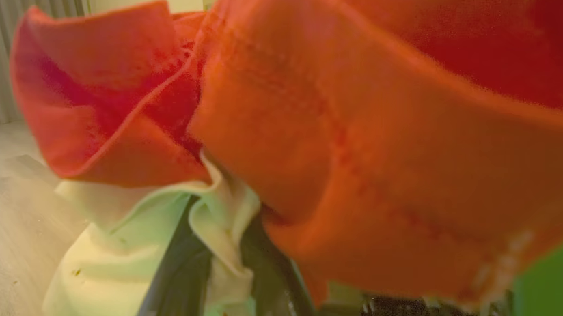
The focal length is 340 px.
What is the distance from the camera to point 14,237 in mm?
1071

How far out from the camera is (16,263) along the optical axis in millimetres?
945

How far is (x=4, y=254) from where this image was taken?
98.1cm

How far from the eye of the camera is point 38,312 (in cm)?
77.2

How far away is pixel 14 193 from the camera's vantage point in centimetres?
140.2

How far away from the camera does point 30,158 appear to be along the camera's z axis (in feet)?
6.058

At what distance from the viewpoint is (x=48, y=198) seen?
136.6 centimetres

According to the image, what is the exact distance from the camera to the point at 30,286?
85.9cm

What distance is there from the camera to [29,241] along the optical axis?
3.473 feet
